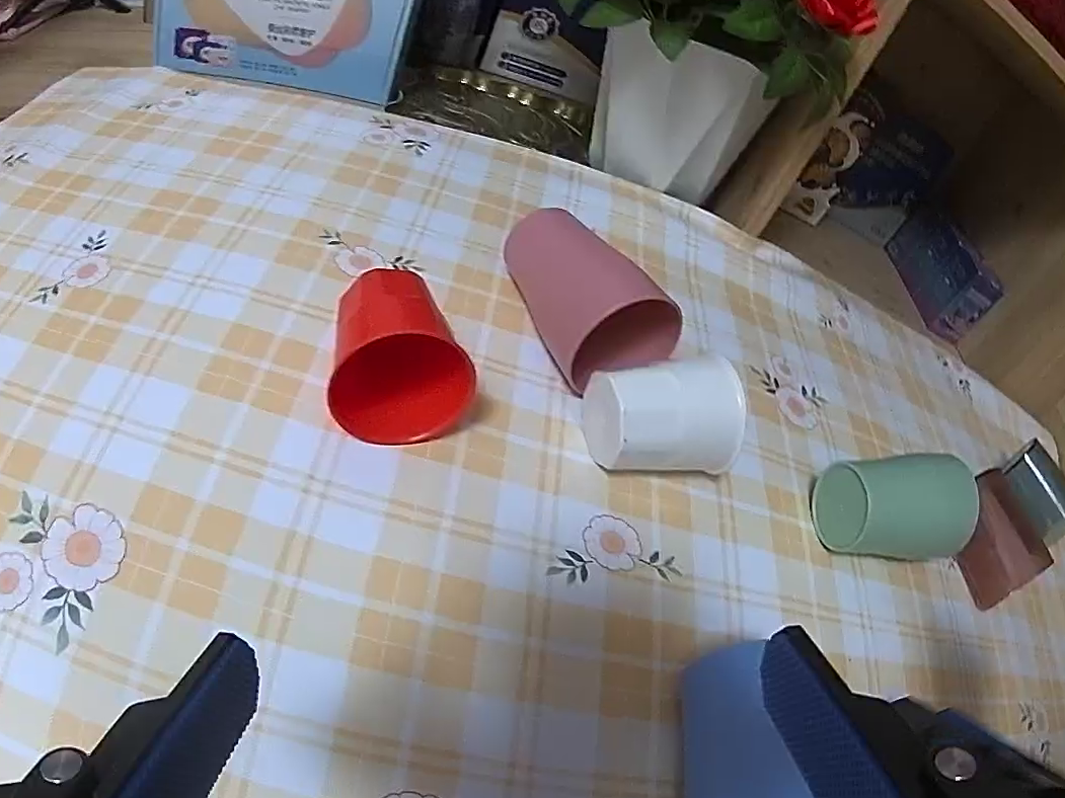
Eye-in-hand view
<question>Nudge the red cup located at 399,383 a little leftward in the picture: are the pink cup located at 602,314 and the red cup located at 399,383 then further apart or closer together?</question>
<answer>further apart</answer>
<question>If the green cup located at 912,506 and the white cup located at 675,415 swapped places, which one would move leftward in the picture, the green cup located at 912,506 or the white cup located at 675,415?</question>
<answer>the green cup</answer>
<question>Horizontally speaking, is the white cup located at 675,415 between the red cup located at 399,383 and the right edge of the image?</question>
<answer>yes</answer>
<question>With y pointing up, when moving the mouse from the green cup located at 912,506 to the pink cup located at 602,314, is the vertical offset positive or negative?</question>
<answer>positive</answer>
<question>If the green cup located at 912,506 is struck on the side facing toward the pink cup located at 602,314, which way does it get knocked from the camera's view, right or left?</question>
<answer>right</answer>
